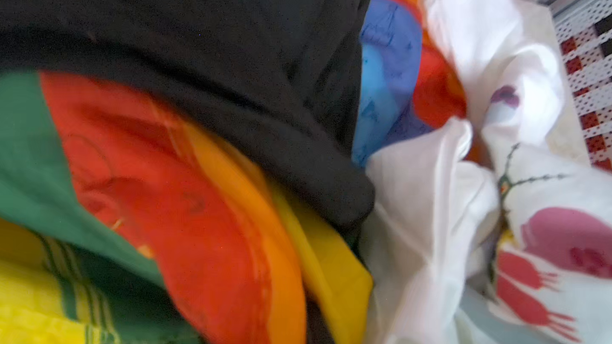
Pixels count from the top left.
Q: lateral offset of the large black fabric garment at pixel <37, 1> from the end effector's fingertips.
0.057 metres left
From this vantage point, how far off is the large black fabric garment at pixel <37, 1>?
about 0.070 metres
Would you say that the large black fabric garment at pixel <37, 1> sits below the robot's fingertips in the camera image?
no
